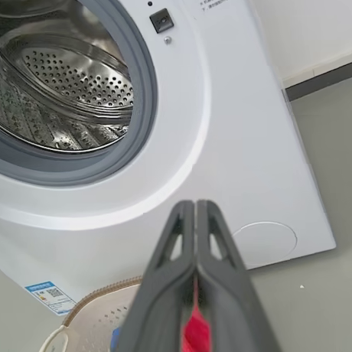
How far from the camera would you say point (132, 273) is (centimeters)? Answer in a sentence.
The estimated depth of point (132, 273) from the camera is 71.0 centimeters.
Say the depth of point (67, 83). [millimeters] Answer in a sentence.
Measured from the camera, point (67, 83) is 902 millimeters away.
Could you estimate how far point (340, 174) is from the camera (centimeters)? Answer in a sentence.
Point (340, 174) lies at roughly 80.3 centimeters from the camera.
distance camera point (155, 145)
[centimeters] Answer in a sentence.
Measured from the camera, point (155, 145) is 55.1 centimeters away.
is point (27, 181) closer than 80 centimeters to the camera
yes
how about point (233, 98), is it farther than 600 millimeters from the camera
no
